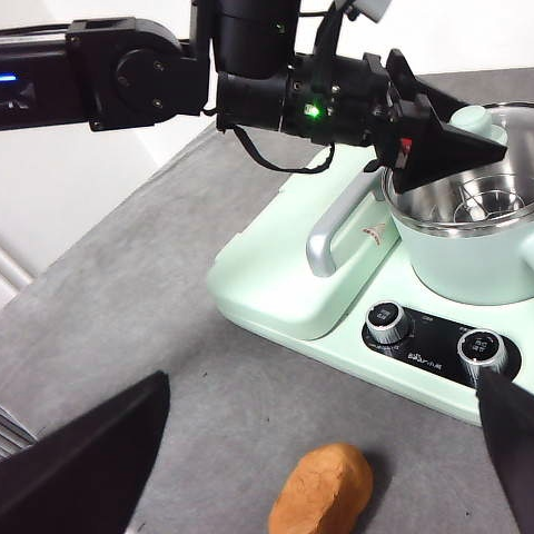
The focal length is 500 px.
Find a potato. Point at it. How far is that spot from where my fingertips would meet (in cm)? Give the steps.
Where the fingertips would meet: pixel (326, 385), depth ≈ 12.3 cm
Potato: pixel (322, 500), depth ≈ 36.0 cm
Ahead = object depth - fingertip depth = 36.0 - 12.3 = 23.7 cm
Right of the fingertips ≈ -0.1 cm
Down from the fingertips ≈ 13.8 cm
Straight-line distance = √(ahead² + right² + down²) = √(23.7² + (-0.1)² + 13.8²) = 27.4 cm
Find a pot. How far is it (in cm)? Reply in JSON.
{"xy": [495, 234], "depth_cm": 35.2}
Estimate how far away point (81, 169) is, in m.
1.48
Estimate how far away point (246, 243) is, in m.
0.54
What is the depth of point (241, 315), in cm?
50.6
